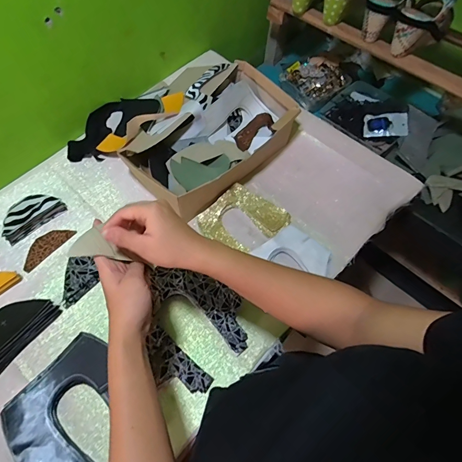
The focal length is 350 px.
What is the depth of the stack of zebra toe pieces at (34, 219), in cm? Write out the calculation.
Edge pixels: (2, 236), (59, 198)
True size: about 13.2 cm
Size in pixels = sqrt((59 - 2)^2 + (236 - 198)^2) = 69 px
Depth = focal length * true size / size in pixels = 350 * 13.2 / 69 = 67.0 cm
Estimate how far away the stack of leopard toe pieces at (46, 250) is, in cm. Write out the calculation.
Edge pixels: (23, 271), (71, 230)
True size: about 12.0 cm
Size in pixels = sqrt((71 - 23)^2 + (271 - 230)^2) = 63 px
Depth = focal length * true size / size in pixels = 350 * 12.0 / 63 = 66.7 cm
